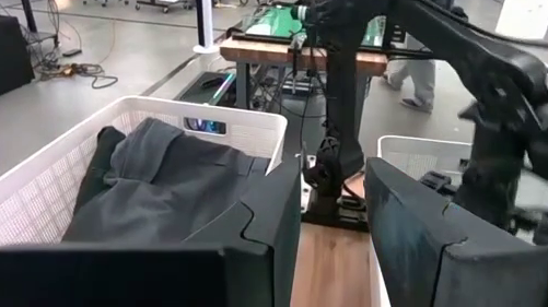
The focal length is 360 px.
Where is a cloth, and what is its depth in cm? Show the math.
Pixel: (94, 186)
Opposite edges: (88, 202), (114, 129)
Size in pixels = sqrt((114 - 88)^2 + (202 - 129)^2) = 77 px
Real size ≈ 11.2 cm
Depth = focal length * real size / size in pixels = 360 * 11.2 / 77 = 52.4 cm
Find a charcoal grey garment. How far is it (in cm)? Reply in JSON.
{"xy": [178, 176], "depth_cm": 50.1}
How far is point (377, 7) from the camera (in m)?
0.47
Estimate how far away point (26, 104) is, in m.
2.85
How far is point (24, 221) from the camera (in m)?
0.43
